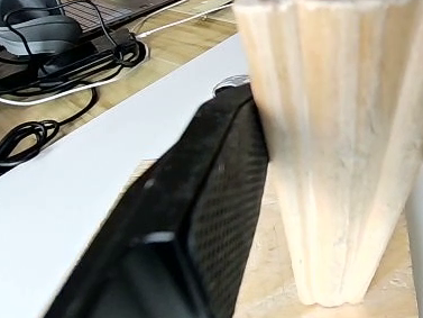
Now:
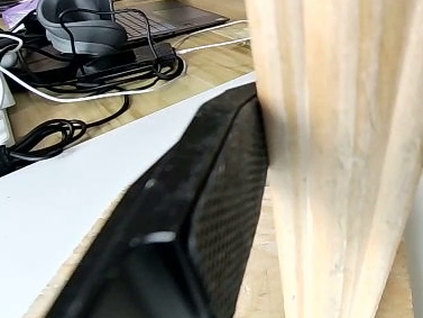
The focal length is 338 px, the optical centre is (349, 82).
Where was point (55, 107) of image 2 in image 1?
[24, 111]
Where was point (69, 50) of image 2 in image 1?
[24, 52]
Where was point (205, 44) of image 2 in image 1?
[165, 24]
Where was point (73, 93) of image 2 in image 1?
[39, 95]
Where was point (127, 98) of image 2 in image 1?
[94, 90]
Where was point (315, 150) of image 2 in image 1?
moved
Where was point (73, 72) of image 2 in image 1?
[34, 73]
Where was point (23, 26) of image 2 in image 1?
out of view
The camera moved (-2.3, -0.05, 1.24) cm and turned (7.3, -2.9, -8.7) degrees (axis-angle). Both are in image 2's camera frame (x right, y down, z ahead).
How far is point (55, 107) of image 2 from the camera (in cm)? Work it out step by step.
Same point in image 1: (24, 111)
Lens distortion: small
Without the rotation = (24, 111) rotated by (-7.3, 2.9, 8.7) degrees = (49, 106)
Parallax in x = 49 - 55 = -6 px, too small to triangulate
Depth ≈ 49.0 cm
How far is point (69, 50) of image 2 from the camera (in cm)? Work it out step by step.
Same point in image 1: (24, 52)
Lens distortion: small
Without the rotation = (24, 52) rotated by (-7.3, 2.9, 8.7) degrees = (63, 51)
Parallax in x = 63 - 69 = -6 px, too small to triangulate
Depth ≈ 58.2 cm
